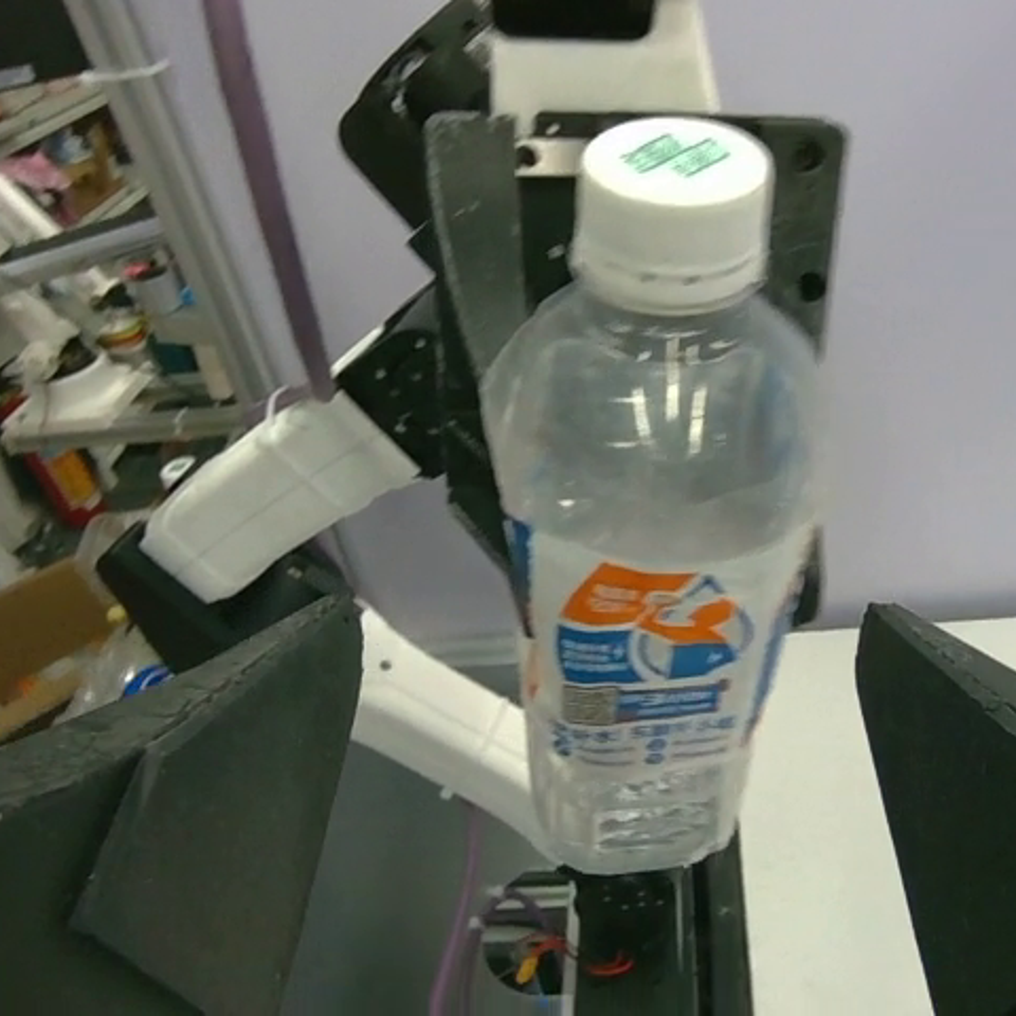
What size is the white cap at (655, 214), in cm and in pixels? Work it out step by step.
Actual size ≈ 2.9 cm
Edges: (579, 209), (769, 222)
Size in the image = √((769 - 579)² + (222 - 209)²) = 190 px
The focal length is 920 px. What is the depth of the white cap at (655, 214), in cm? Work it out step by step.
Distance = focal length · actual size / size in the image = 920 · 2.9 / 190 = 14.0 cm
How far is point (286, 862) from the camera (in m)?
0.117
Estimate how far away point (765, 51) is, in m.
0.556
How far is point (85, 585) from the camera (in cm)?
136.2
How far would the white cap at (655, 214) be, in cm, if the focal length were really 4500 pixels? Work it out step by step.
Distance = focal length · actual size / size in the image = 4500 · 2.9 / 190 = 68.7 cm
